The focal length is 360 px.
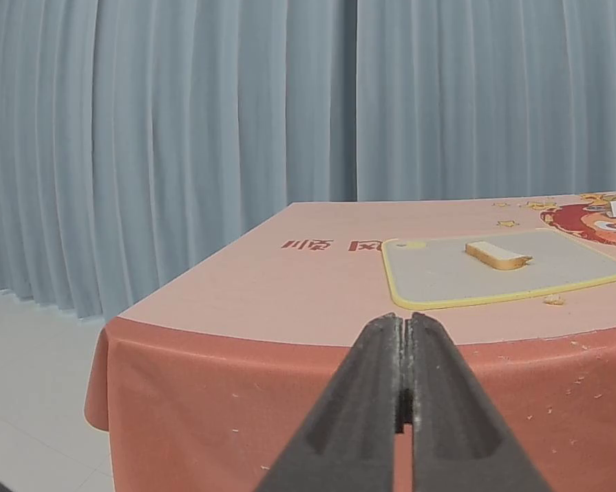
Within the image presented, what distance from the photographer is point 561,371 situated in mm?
207

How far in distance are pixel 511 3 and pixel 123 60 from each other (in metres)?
1.631

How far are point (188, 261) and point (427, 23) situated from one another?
4.498 ft

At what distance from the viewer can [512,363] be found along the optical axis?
0.217m

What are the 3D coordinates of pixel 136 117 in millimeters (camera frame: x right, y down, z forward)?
(-758, -507, 1452)

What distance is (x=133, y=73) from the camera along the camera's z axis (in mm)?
1399

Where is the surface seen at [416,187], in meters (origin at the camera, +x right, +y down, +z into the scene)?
(0.380, -0.201, 1.232)

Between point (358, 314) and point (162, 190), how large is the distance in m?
1.412

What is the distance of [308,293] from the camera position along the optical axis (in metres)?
0.363

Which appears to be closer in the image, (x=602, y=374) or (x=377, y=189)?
(x=602, y=374)

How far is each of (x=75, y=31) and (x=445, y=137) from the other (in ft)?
5.834

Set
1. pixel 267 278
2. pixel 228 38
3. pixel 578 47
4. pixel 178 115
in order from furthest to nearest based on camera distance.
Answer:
1. pixel 178 115
2. pixel 228 38
3. pixel 578 47
4. pixel 267 278

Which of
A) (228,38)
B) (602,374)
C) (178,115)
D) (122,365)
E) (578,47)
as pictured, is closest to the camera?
(602,374)

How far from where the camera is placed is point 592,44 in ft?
2.973

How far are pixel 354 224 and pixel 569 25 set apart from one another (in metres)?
1.161

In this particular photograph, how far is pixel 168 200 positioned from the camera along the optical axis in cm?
153.8

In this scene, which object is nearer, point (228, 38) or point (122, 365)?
point (122, 365)

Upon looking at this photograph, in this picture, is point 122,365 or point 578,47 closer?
point 122,365

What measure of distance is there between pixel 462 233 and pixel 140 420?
1.480ft

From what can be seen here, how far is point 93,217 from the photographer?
64.81 inches

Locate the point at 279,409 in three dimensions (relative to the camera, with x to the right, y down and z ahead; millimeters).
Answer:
(-23, 118, 263)

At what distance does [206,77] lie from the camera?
134.1cm

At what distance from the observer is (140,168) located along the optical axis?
4.977 feet
